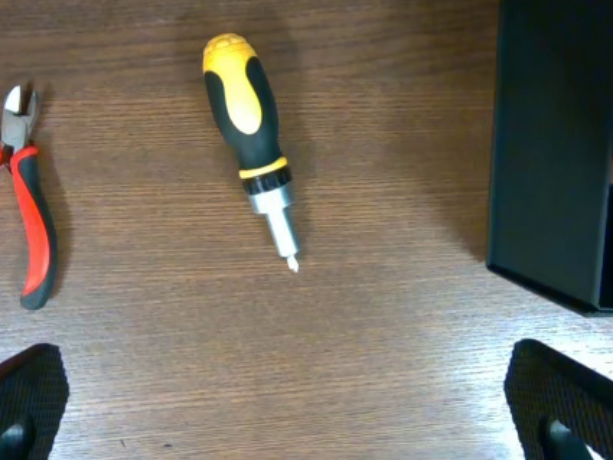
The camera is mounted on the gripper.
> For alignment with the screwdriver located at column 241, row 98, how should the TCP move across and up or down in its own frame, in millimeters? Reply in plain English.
To center the screwdriver located at column 241, row 98 on the tool axis, the gripper moves 21 millimeters left and 21 millimeters up.
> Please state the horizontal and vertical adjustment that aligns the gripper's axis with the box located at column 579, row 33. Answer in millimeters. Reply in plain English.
The alignment correction needed for the box located at column 579, row 33 in the gripper's own frame is 116 millimeters right and 51 millimeters up.
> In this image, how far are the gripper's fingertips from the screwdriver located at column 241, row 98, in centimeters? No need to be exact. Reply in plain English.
The gap from the gripper tips to the screwdriver located at column 241, row 98 is around 14 centimeters.
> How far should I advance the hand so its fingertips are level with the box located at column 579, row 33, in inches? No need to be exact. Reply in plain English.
Counting only the direction the gripper points, the box located at column 579, row 33 is ahead of the jaw tips by 5 inches.
